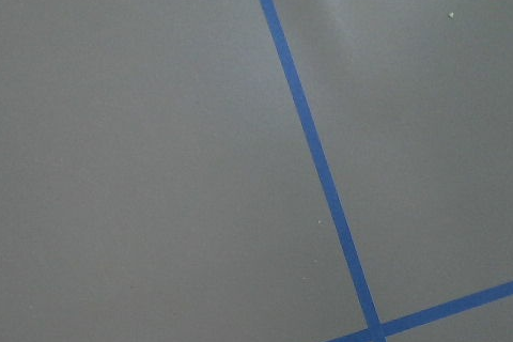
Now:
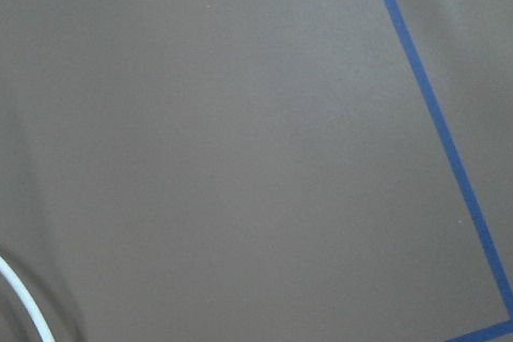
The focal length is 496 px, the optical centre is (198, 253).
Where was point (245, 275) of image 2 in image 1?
[76, 276]
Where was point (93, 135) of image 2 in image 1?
out of view
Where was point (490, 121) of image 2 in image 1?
[357, 114]
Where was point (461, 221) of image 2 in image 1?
[320, 221]
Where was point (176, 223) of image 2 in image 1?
out of view
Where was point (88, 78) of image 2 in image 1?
out of view
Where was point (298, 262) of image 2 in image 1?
[139, 263]
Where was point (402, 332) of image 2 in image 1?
out of view
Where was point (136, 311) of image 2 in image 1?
out of view
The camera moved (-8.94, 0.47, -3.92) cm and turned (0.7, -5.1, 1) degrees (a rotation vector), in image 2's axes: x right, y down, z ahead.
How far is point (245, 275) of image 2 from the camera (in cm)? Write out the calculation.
Same point in image 1: (76, 276)
Lens distortion: small
Corrected for the turn = (76, 276) rotated by (-0.7, 5.1, -1) degrees = (122, 283)
Disparity in x = 122 - 245 = -123 px
Pixels from centre = 122 - 198 = -76 px
Depth = (focal length * move right - pixels from centre * move ahead) / disparity = (496 * (-8.94) - (-76) * (-3.92)) / (-123) = (-4434.24 - 297.92) / (-123) = -4732.16 / (-123) = 38.5 cm
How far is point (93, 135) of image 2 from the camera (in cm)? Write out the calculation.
Same point in image 1: out of view, so can't triangulate
Depth by eye ~ 39.9 cm
